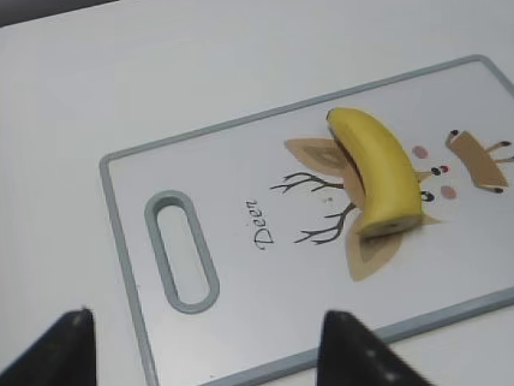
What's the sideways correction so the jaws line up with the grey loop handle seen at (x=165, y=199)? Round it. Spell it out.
left three centimetres
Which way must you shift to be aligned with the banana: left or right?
right
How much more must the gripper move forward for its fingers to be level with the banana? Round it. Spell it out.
twenty-eight centimetres
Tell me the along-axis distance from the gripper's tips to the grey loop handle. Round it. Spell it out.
thirty-three centimetres
